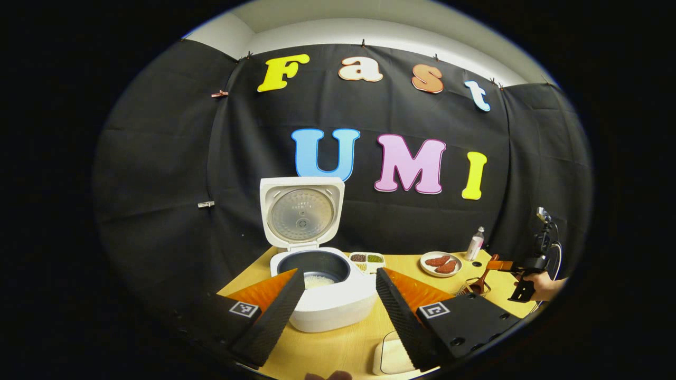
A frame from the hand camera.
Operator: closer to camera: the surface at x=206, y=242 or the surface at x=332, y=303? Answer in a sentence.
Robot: Comparing the surface at x=206, y=242 with the surface at x=332, y=303, the nearer to the camera is the surface at x=332, y=303.
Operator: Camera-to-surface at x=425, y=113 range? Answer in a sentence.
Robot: The camera is separated from the surface at x=425, y=113 by 665 mm.
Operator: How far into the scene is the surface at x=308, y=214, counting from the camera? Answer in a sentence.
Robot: The surface at x=308, y=214 has a depth from the camera of 497 mm.
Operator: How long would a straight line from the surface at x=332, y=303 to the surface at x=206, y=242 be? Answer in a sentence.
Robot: distance from the surface at x=332, y=303 to the surface at x=206, y=242 is roughly 914 mm
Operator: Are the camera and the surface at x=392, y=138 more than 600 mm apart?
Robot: Yes
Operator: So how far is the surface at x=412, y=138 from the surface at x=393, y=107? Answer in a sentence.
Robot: Taking depth into account, the surface at x=412, y=138 and the surface at x=393, y=107 are 197 mm apart.
